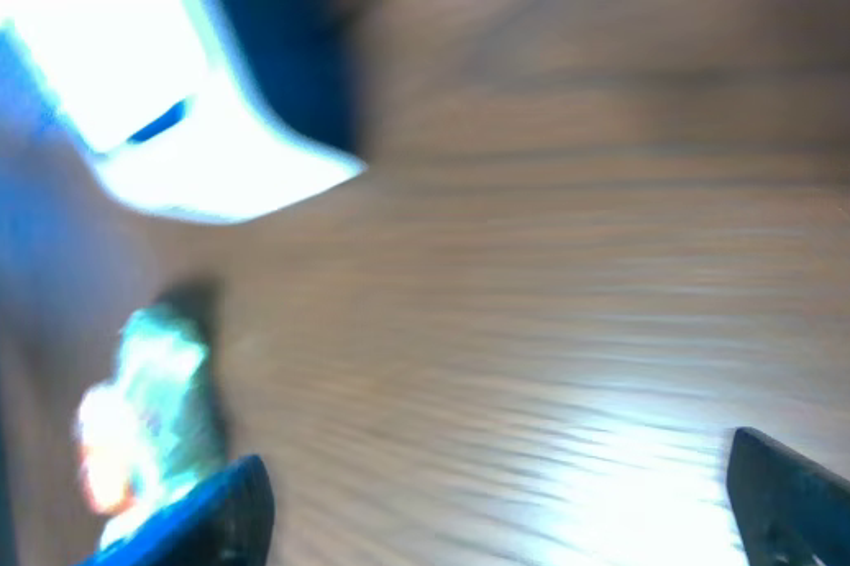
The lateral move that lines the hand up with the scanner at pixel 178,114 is 10.5 cm left.
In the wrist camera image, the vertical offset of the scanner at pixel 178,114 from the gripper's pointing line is 5.2 cm up.
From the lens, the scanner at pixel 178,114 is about 18.2 cm away.
